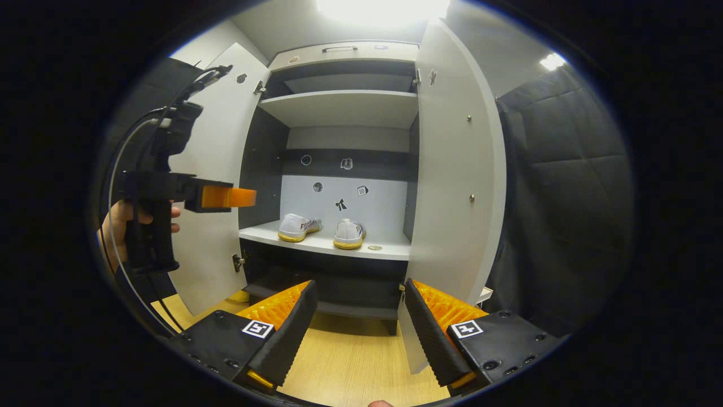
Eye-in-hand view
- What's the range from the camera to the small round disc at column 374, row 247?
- about 43.2 cm
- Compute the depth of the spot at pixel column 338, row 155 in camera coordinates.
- about 65.6 cm
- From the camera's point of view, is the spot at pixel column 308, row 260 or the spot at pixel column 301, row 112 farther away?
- the spot at pixel column 308, row 260
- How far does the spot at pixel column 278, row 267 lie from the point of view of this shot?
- about 60.4 cm
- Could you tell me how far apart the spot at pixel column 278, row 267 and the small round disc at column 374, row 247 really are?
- about 41.6 cm
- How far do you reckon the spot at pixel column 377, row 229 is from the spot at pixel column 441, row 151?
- about 47.5 cm
